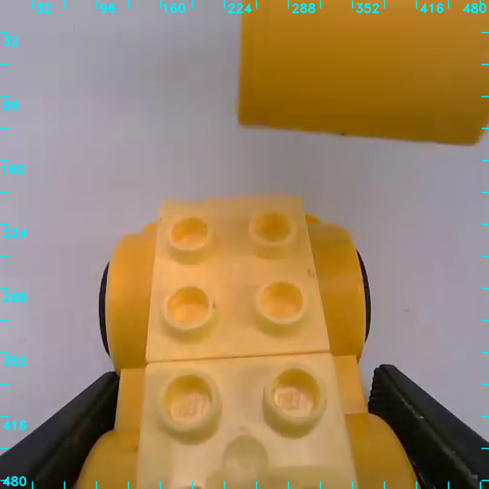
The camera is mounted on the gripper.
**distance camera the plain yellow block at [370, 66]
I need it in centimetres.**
Approximately 4.8 centimeters

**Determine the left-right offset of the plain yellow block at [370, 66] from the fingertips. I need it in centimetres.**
Right 1.4 centimeters

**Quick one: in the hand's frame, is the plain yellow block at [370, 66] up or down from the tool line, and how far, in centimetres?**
Up 7.1 centimeters

